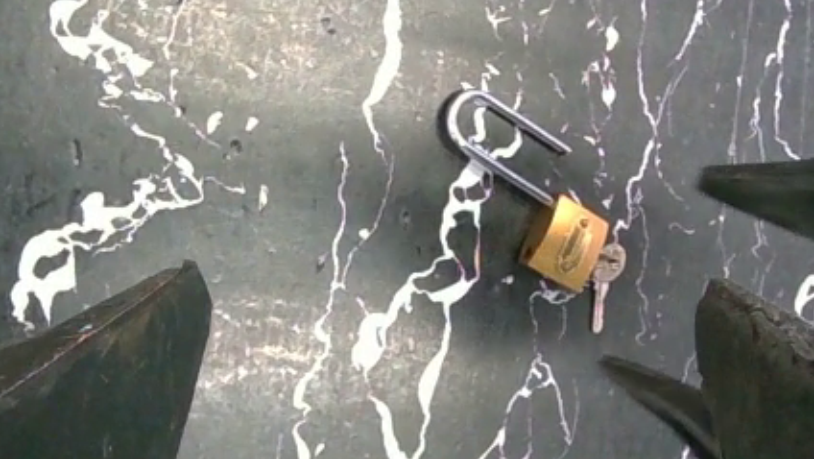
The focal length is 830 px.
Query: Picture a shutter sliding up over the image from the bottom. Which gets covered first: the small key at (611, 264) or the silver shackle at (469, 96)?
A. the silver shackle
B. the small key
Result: B.
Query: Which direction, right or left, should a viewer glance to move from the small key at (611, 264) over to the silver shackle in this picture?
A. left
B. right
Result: A.
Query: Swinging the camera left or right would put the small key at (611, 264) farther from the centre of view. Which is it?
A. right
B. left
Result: B.
